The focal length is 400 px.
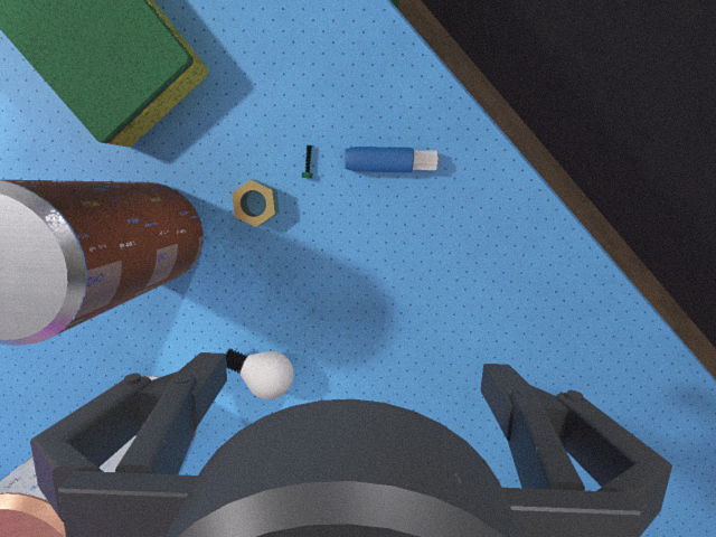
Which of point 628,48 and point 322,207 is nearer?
point 322,207

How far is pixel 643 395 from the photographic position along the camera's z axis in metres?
0.29

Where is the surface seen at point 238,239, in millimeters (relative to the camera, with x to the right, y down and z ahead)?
(-80, -19, 273)

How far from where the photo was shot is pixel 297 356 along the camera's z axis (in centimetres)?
28.8

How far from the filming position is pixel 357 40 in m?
0.25

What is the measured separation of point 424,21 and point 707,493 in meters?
0.99

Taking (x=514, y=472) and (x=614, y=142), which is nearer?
(x=514, y=472)

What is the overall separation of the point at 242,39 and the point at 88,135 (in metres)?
0.12

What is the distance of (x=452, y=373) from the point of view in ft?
0.94

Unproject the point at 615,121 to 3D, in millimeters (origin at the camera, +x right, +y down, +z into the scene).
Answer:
(434, -248, 681)

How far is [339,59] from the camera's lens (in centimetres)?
24.8

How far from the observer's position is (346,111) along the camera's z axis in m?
0.25

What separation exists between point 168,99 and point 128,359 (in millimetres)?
183

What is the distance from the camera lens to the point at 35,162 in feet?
0.88

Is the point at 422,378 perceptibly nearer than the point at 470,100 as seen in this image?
No

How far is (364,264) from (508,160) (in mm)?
114

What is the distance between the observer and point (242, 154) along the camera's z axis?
0.858 feet

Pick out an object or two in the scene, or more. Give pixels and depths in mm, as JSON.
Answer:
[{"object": "sponge", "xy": [105, 60], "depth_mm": 225}, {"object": "plug", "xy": [389, 159], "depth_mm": 246}, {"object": "bulb", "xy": [263, 371], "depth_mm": 260}, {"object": "can", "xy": [86, 250], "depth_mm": 159}, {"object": "bolt", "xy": [308, 163], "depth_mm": 257}, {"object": "nut", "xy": [244, 209], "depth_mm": 260}]
